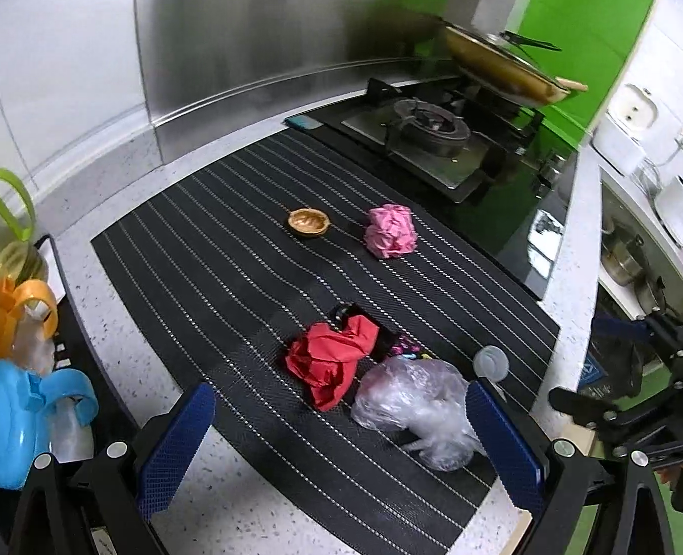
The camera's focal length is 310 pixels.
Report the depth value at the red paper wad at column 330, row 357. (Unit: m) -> 0.187
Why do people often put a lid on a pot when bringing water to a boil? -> A lid keeps the heat in, so the water boils sooner.
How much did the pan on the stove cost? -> I can't tell what the pan cost from a photo.
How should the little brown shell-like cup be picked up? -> Grip it gently by its sides, since a thin shell could crack if squeezed hard.
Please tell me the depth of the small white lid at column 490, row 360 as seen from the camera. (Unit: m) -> 0.238
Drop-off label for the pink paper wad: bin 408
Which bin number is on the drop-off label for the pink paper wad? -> The label says bin 408.
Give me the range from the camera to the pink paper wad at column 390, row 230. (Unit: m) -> 0.261
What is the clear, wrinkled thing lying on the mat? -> A crumpled plastic bag
